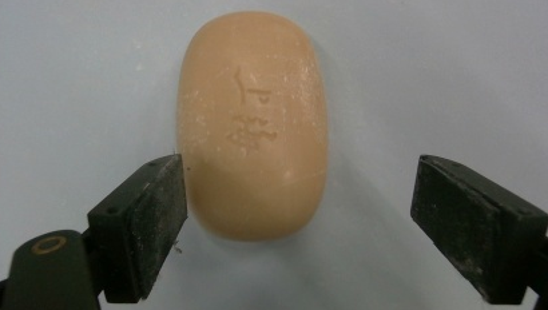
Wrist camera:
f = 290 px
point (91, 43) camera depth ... 13.4 centimetres
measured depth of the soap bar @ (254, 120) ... 10.3 centimetres
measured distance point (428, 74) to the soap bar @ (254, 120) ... 8.8 centimetres
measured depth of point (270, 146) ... 10.2 centimetres
